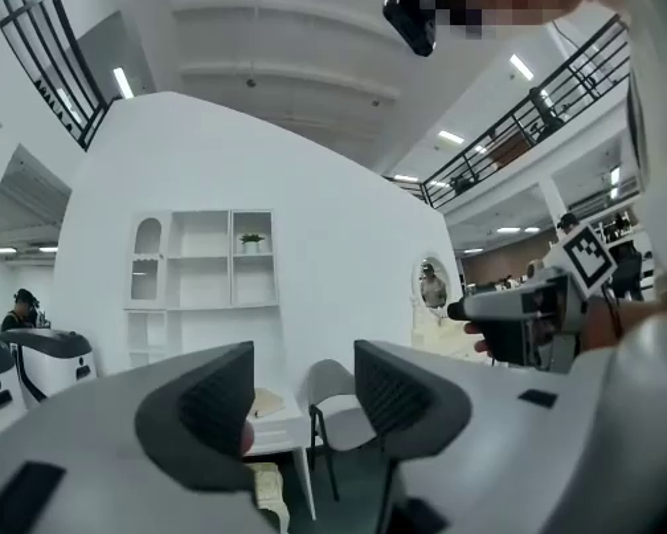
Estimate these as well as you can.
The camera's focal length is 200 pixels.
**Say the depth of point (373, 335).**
approx. 170 cm

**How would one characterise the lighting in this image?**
The space is lit by bright ceiling lights, giving fairly even illumination.

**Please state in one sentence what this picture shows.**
The picture shows a wide-angle view past two dark gripper jaws towards a white wall with shelving, a white desk and a chair inside a large building.

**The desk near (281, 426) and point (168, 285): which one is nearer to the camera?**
the desk near (281, 426)

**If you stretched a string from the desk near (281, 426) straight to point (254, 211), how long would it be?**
approx. 127 cm

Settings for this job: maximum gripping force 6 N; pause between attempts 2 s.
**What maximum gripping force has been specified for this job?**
6 N

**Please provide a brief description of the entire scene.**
Two dark gripper jaws occupy the foreground, and a second hand-held device bearing a black-and-white square marker is visible on the right. Beyond them, a white partition wall stands behind shelving with a small green plant, a white desk, a grey chair and an oval mirror. Upper-level railings, ceiling lights and people in the background suggest a large, open indoor space.

